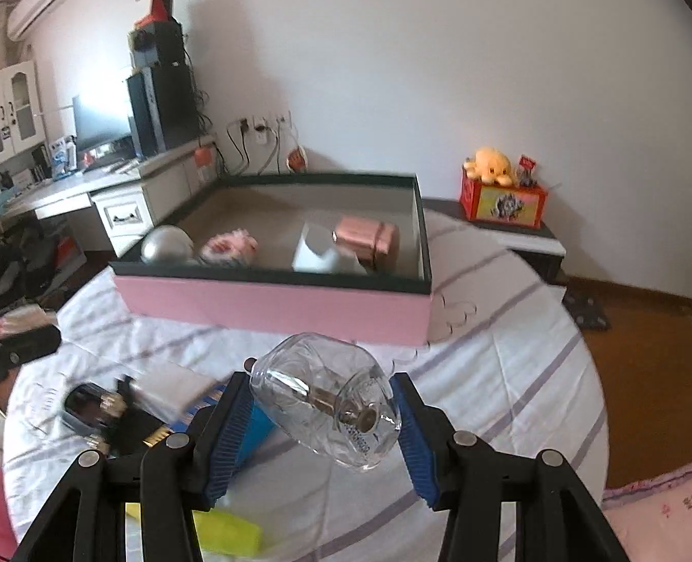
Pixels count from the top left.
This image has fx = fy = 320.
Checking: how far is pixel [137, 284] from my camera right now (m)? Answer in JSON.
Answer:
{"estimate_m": 0.236}
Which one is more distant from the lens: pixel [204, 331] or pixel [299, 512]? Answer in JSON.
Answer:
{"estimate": "pixel [204, 331]"}
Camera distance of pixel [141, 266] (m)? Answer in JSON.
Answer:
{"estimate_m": 0.227}
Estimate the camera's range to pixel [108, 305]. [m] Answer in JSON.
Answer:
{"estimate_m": 0.267}
